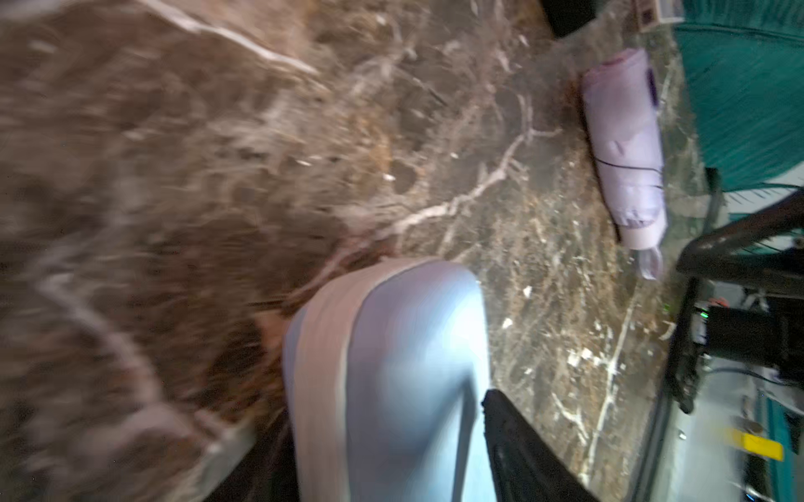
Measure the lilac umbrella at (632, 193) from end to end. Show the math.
Actual span ≈ 22.0 cm
Edge pixels: (613, 56), (645, 278)
Span in the image = sqrt((645 - 613)^2 + (278 - 56)^2) = 224 px
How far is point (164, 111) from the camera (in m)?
0.093
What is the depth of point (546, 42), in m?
0.217
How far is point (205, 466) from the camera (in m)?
0.096
